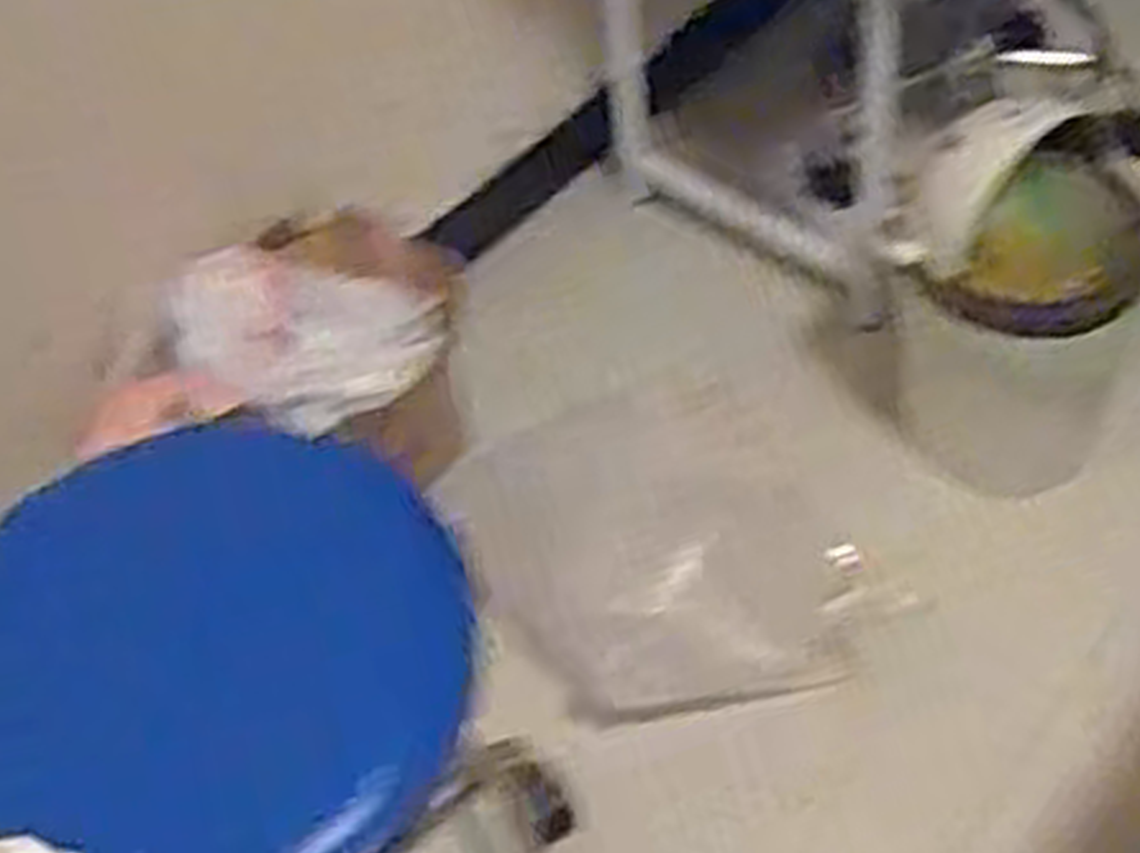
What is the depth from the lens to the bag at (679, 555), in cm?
151.5
